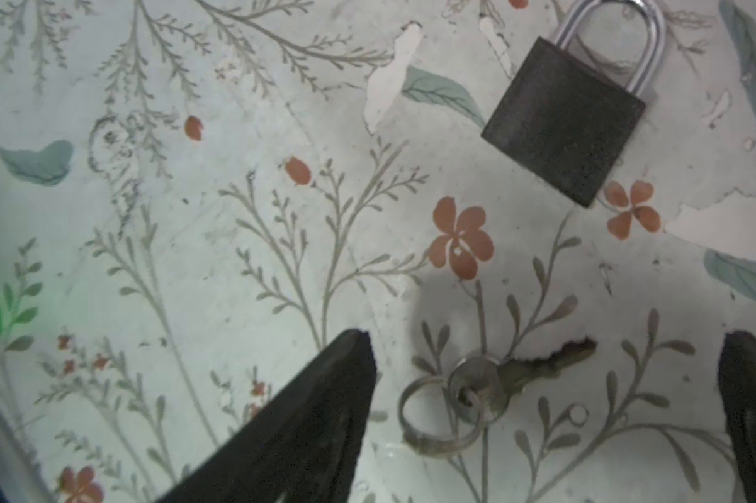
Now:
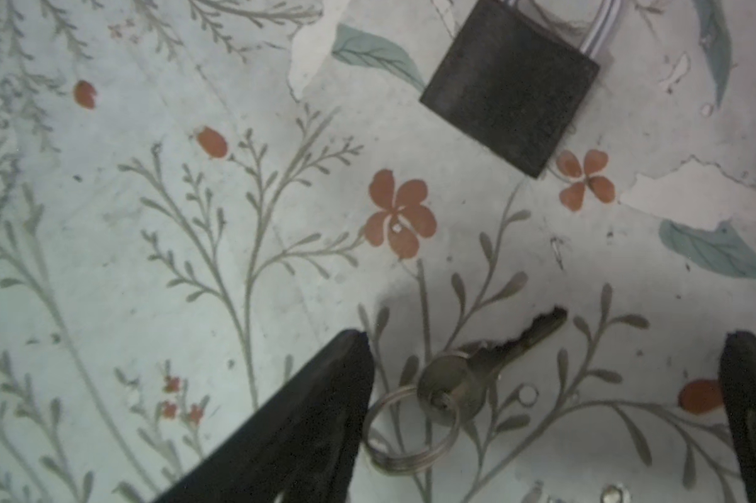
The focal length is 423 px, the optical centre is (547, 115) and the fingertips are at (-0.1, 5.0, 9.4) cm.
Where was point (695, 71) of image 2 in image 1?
[737, 107]
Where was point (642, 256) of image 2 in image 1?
[687, 283]
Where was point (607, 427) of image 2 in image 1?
[655, 450]
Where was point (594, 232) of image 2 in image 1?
[641, 260]
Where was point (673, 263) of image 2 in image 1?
[718, 291]
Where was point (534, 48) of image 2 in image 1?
[585, 88]
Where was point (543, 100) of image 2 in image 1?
[593, 135]
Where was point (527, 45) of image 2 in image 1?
[579, 85]
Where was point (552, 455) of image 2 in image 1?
[602, 475]
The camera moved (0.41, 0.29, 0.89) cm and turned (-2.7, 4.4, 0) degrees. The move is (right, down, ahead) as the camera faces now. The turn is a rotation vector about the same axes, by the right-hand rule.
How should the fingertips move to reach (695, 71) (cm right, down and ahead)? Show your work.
Same point in image 1: (737, 107)
Lens distortion: small, but non-square pixels can throw off triangulation
Depth ≈ 10.2 cm
Right of the camera = (x - centre x) × depth / focal length = (695 - 547) × 10.2 / 423 = 3.6 cm
Down from the camera = (y - centre y) × depth / focal length = (71 - 115) × 10.2 / 423 = -1.1 cm
Offset = (right, down, depth) - fingertips = (3.6, -1.1, 10.2) - (-0.1, 5.0, 9.4) = (3.7, -6.1, 0.8) cm
Would closing now pinch that exact spot? no
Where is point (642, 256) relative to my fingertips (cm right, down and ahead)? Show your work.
Same point in image 1: (687, 283)
Lens distortion: small
Corrected for the turn = (687, 283) rotated by (2.7, -4.4, 0) degrees = (650, 257)
Parallax in x = 650 - 642 = 8 px, too small to triangulate
Depth ≈ 10.1 cm
Right of the camera ≈ 2.3 cm
Down from the camera ≈ 3.1 cm
Offset = (right, down, depth) - fingertips = (2.3, 3.1, 10.1) - (-0.1, 5.0, 9.4) = (2.4, -1.9, 0.7) cm
Would closing now pinch that exact spot? maybe
